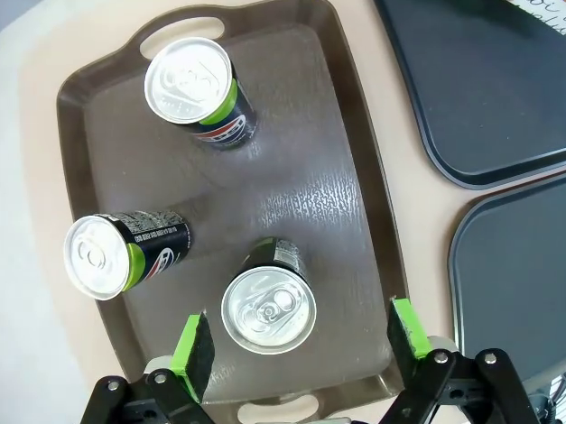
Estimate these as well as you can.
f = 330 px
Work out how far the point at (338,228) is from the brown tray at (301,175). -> 5.7 cm
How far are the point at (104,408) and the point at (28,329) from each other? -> 38.4 cm
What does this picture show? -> It shows a gripper's view of some drink cans on a brown tray, with darker trays beside it.
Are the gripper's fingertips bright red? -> No, they are bright green.
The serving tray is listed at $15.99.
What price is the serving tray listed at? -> The serving tray is listed at $15.99.
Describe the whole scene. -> A brown tray with handle cutouts sits on a pale surface and holds dark drink cans with silver tops. Two dark trays are partly visible on the right. Black gripper fingers with bright green tips reach in from the bottom edge.
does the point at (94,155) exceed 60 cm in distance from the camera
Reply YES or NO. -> NO
